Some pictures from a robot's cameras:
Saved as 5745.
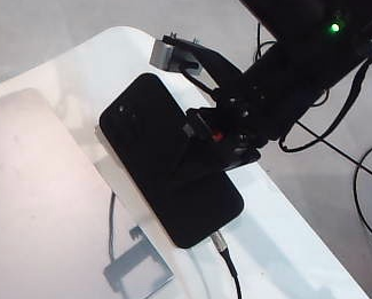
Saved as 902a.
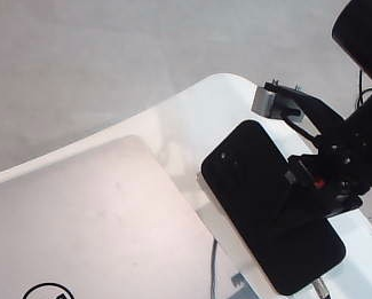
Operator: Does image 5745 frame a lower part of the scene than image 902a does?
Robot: yes
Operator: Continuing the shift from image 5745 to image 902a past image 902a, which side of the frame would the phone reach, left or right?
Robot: right
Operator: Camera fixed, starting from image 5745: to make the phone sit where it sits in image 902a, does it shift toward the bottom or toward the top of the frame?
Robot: toward the bottom
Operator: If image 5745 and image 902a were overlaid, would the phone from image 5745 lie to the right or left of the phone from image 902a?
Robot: left
